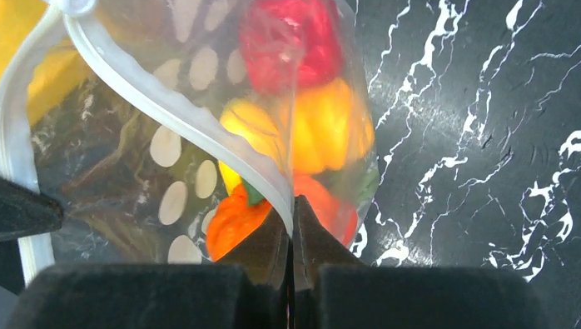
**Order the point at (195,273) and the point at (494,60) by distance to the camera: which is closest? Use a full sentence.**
Depth-wise, of the point at (195,273) and the point at (494,60), the nearer is the point at (195,273).

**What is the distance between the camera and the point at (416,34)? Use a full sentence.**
The picture puts the point at (416,34) at a depth of 323 mm.

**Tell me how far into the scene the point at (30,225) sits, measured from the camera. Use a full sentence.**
From the lens, the point at (30,225) is about 149 mm away.

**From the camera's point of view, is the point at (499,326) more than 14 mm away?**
yes

